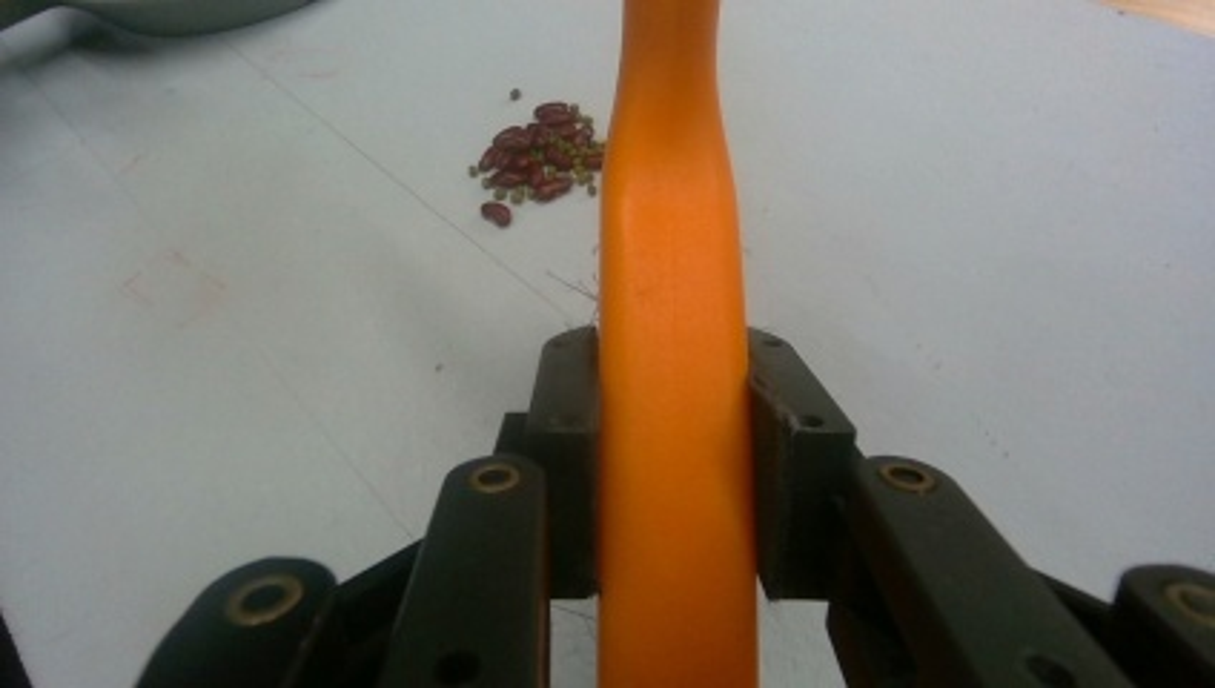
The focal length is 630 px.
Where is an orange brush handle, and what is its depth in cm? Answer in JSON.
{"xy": [677, 534], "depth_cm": 8.1}
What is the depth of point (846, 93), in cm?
28.8
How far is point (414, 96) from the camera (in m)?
0.314
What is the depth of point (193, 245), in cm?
27.6
